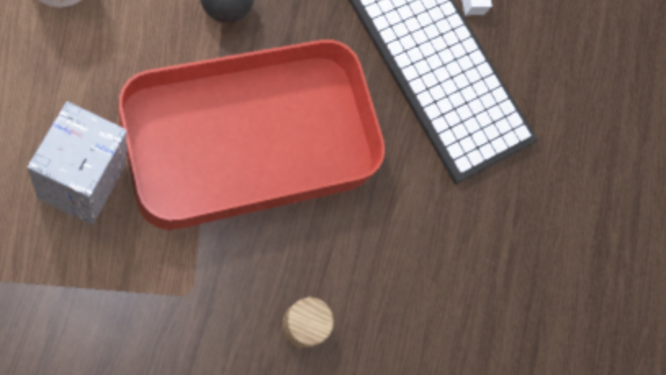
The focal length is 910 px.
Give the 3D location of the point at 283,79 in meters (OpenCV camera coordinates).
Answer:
(-0.061, -0.135, 1.115)

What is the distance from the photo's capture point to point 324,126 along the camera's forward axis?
111.2 centimetres

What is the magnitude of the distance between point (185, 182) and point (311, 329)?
223 mm

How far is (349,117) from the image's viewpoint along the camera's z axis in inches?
44.17

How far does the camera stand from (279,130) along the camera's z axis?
1097 millimetres

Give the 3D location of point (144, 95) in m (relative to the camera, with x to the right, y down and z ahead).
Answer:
(-0.224, -0.110, 1.071)

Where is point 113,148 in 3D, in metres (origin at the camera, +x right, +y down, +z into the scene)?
(-0.222, -0.041, 0.917)

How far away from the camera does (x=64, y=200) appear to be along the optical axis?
96.5cm

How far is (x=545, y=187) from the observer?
116.2cm

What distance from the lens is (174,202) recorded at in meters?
1.048

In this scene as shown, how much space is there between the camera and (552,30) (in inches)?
48.21

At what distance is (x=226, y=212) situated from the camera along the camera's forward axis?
3.362ft

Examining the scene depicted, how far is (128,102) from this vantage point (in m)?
1.065
